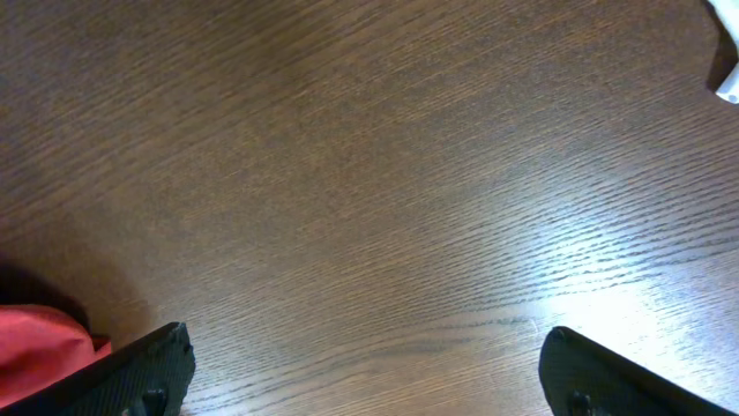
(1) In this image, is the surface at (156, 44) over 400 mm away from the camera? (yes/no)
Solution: No
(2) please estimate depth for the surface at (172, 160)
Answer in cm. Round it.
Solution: It's roughly 20 cm from the lens.
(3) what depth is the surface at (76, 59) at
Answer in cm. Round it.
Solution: It's 19 cm away.
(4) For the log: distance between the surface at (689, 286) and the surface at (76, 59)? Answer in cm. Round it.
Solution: It's about 35 cm.
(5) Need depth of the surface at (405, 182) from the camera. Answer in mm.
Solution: Somewhere near 198 mm.
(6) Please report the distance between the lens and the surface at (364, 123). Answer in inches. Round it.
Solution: Roughly 7 in.
